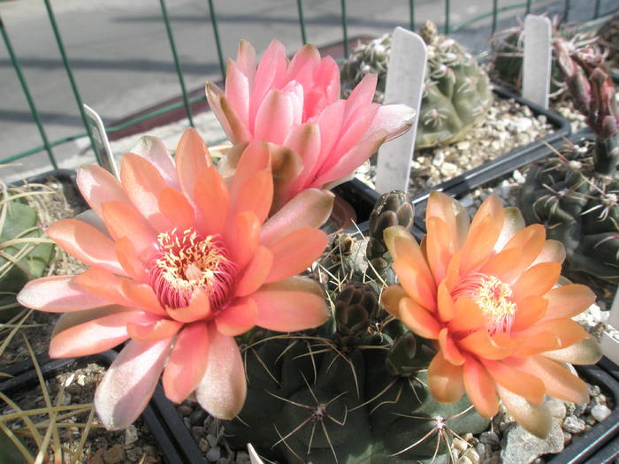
Query: What's the depth of the white plastic plant label at (404, 95) in this frame?
1: 6.8 in 2: 12.2 in
Result: 2
Query: Say whether the flower petal at (93, 335) sits closer to the lens than the cactus crown at (440, 90) does.
1: No 2: Yes
Result: 2
Query: Out of the point at (2, 269) and the point at (152, 371), which is closer in?
1: the point at (152, 371) 2: the point at (2, 269)
Result: 1
Query: farther from camera: the ribbed cactus body at (344, 392) or the point at (245, 314)?
1: the ribbed cactus body at (344, 392) 2: the point at (245, 314)
Result: 1
Query: For this image, determine the depth of the salmon orange flower at (182, 275).
1: 17.5 in 2: 8.4 in 3: 4.0 in
Result: 2
Query: What is the distance between the camera and the point at (9, 255)?
1: 3.6 in 2: 8.0 in 3: 5.3 in 4: 11.9 in
Result: 4
Query: If you measured straight from the ribbed cactus body at (344, 392) to the salmon orange flower at (182, 275) with a ruler, what would you get?
1: 1.9 in 2: 0.9 in 3: 3.9 in 4: 0.4 in
Result: 1
